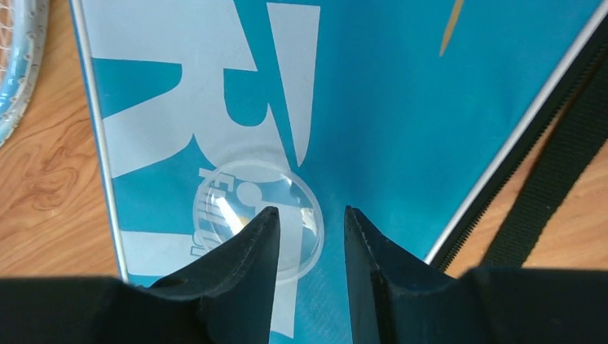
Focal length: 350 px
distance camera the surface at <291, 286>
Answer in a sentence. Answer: I'd estimate 186 mm.
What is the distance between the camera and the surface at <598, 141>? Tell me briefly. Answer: Around 143 mm.
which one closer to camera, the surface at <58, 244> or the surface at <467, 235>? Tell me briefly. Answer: The surface at <467, 235>, I think.
